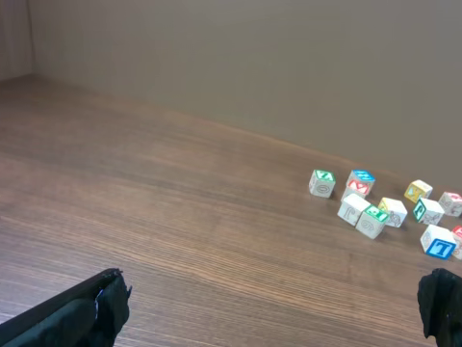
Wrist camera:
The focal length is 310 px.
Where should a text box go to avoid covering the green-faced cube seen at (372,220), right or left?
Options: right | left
left
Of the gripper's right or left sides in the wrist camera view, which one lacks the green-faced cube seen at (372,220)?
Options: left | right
left
